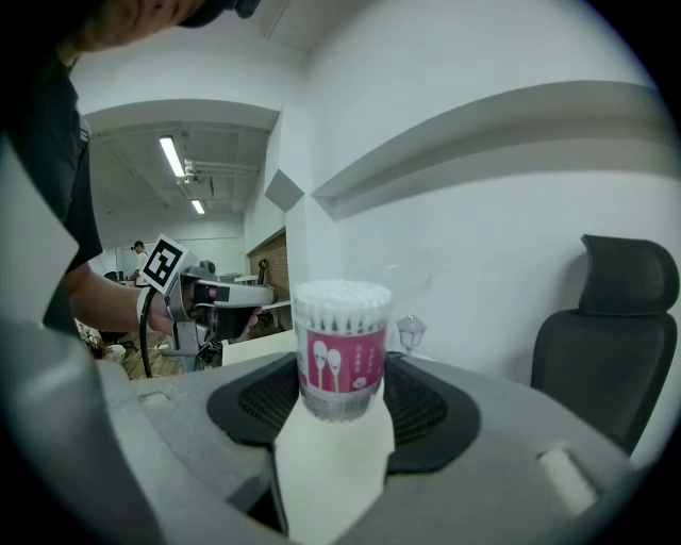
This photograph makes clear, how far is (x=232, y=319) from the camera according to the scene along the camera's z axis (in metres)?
0.226

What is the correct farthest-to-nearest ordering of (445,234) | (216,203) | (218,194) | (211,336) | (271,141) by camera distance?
(216,203)
(218,194)
(271,141)
(445,234)
(211,336)

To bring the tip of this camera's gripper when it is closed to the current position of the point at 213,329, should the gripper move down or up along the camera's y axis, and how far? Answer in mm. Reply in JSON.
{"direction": "down", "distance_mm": 38}

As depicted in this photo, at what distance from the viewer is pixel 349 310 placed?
7.5 cm

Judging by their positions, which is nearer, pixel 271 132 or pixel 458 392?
pixel 458 392

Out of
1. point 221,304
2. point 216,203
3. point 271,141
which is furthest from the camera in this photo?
point 216,203

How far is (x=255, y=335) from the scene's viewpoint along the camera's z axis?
2117 mm

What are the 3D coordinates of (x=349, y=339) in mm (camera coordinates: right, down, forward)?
(4, 34, 77)

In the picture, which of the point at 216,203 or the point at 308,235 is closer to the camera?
the point at 308,235

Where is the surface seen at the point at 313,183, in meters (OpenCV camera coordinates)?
(-0.164, -0.514, 0.868)

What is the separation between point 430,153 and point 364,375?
0.714 meters

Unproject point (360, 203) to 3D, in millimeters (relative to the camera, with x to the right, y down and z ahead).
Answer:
(101, -355, 808)

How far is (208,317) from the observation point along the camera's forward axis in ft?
0.648

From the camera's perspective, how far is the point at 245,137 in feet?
6.670

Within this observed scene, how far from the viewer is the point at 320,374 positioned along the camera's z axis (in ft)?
0.267

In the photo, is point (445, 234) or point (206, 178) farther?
point (206, 178)

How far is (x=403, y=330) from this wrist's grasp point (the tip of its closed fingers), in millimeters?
342

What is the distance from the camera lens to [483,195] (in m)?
0.366

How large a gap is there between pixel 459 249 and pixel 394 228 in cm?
28.1

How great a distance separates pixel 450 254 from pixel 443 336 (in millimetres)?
296

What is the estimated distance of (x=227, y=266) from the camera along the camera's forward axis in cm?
506.1

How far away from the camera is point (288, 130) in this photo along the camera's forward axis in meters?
0.798

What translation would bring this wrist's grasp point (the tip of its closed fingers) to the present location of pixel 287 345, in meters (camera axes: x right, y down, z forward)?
(-0.219, 0.264, 0.519)

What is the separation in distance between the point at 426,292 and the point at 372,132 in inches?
24.96

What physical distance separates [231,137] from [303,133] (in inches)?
97.41

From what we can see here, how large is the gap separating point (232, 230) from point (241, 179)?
265.5 centimetres

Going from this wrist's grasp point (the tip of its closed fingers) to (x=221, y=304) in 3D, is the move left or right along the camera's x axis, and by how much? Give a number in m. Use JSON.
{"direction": "left", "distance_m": 0.141}
